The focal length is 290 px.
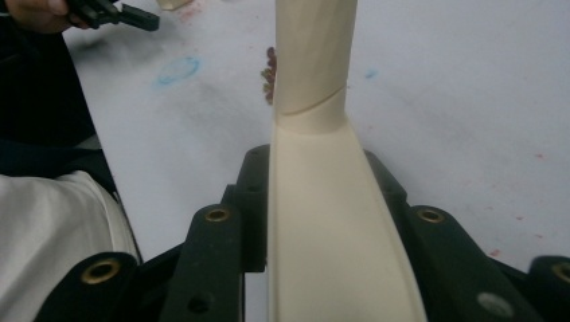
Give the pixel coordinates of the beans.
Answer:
(269, 71)

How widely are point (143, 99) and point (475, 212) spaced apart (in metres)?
0.309

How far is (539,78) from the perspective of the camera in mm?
207

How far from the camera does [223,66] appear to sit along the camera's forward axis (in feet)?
1.013

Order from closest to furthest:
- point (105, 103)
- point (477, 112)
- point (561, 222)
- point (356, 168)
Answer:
point (356, 168) → point (561, 222) → point (477, 112) → point (105, 103)

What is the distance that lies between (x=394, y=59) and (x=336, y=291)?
0.241m

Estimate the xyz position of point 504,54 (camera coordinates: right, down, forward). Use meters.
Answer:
(0.173, -0.084, 0.228)

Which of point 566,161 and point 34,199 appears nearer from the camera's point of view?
point 566,161

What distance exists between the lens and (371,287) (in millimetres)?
60

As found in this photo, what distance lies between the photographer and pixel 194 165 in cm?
23.6

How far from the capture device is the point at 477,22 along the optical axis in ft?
0.844

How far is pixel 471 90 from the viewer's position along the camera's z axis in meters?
0.215

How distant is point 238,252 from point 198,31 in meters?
0.373

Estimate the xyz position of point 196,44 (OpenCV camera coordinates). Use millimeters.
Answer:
(-105, -139, 348)

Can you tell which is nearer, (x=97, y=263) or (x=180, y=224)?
(x=97, y=263)

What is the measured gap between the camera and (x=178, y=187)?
22.7cm

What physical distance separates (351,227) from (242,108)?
0.208 meters

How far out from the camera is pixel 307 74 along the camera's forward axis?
0.302 feet
